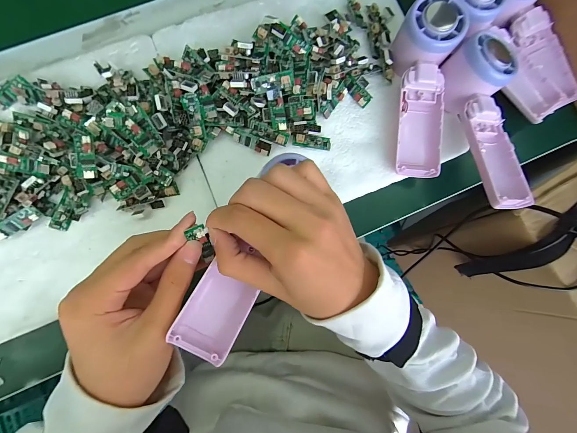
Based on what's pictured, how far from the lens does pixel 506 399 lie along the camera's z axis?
26.5 cm

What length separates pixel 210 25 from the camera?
0.982 ft

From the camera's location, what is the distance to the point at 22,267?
255mm

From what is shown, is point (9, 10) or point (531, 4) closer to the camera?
point (531, 4)

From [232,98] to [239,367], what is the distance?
307mm

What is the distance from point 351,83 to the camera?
0.938 feet

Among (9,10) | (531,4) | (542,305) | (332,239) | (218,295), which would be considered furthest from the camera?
(9,10)

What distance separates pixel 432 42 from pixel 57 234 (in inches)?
15.49

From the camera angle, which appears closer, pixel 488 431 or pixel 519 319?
pixel 488 431

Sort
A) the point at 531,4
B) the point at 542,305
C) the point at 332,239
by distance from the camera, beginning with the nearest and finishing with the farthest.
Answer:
the point at 332,239 → the point at 531,4 → the point at 542,305

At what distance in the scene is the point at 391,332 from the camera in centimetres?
20.4

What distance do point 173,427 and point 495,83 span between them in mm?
418

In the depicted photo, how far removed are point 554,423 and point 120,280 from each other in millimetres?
617

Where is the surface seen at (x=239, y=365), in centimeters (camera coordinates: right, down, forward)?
(-6.0, 18.5, 34.0)

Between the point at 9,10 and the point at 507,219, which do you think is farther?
the point at 9,10

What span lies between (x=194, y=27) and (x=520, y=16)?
343 mm

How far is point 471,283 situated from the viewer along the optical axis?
42.6 cm

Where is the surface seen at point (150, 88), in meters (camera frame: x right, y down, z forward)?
(-0.131, -0.121, 0.259)

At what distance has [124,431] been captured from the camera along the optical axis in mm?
181

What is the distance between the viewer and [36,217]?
0.25m

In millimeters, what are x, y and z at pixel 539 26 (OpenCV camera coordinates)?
(261, -198, 285)

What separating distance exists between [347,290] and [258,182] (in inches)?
3.80

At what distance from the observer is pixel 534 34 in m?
0.29
